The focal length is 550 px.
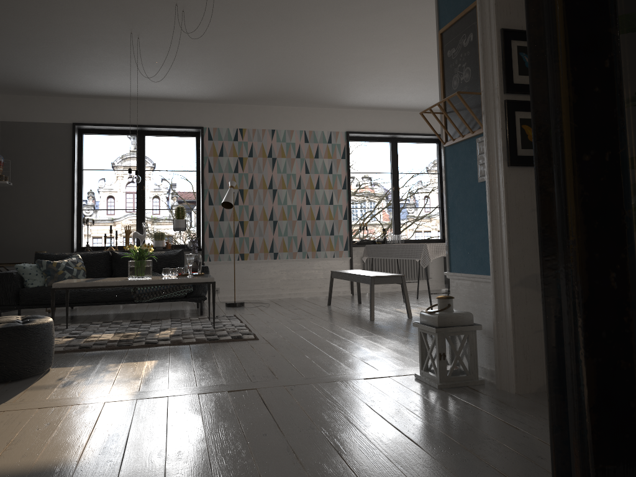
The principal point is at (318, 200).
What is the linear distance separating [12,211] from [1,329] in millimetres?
4867

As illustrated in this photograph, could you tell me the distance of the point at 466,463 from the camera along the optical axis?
6.41ft

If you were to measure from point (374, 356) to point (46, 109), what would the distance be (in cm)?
627

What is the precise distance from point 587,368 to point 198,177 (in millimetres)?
8247

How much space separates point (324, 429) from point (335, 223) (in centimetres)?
642

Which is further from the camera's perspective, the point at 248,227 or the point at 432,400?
the point at 248,227

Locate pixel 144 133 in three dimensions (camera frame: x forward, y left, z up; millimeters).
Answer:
(8295, 2621, 1013)

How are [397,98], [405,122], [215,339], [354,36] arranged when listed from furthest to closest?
[405,122] → [397,98] → [354,36] → [215,339]

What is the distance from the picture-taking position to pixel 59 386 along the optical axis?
10.6 ft

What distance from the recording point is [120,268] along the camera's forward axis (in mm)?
6805

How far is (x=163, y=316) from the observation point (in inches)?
256

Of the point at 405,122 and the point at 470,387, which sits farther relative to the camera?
the point at 405,122

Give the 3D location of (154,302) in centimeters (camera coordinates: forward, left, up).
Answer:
(634, 189, -117)

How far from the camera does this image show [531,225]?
292cm

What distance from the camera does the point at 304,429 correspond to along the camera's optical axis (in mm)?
2358

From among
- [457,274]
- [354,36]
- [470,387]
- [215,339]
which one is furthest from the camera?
[354,36]

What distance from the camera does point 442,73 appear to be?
3589mm

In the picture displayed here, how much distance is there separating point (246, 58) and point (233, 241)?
248 cm

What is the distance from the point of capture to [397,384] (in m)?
3.07

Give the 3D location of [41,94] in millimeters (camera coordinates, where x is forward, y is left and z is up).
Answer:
(7686, 3870, 1495)

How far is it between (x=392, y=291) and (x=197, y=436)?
23.3ft

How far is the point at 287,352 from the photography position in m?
4.08

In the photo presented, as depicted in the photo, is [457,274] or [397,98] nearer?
[457,274]
